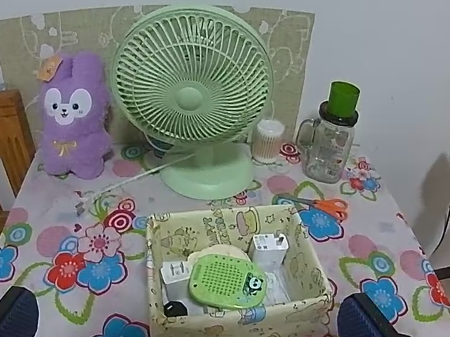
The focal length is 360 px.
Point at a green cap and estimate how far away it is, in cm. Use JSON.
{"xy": [343, 97], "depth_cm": 54.6}
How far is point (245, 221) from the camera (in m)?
0.469
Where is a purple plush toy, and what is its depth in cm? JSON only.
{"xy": [75, 97], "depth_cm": 59.2}
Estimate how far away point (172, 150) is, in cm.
69.0
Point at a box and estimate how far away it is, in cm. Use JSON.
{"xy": [173, 236], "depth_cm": 46.9}
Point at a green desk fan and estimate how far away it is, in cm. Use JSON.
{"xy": [192, 71], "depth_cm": 42.2}
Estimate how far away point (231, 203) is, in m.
0.612
